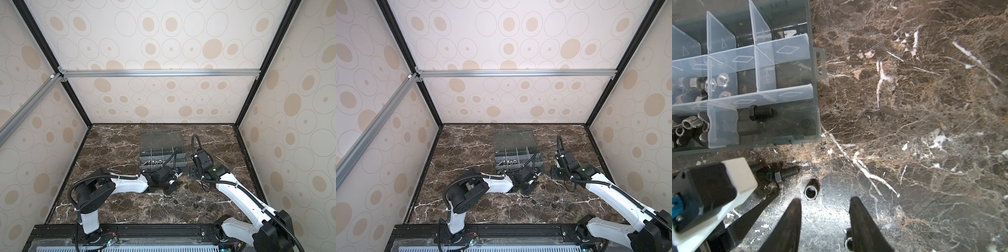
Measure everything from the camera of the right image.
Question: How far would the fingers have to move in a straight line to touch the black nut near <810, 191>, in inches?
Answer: 5.2

